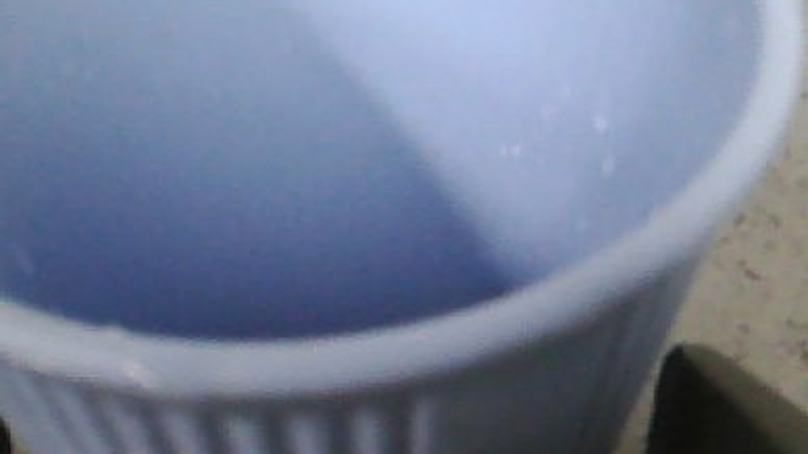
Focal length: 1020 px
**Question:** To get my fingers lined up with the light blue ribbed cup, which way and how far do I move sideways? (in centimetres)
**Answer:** 0.6cm left.

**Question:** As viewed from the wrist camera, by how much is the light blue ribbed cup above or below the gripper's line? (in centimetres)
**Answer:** Nudge it 2.6cm up.

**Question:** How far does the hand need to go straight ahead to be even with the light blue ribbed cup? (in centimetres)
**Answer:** Around 3.3cm to go.

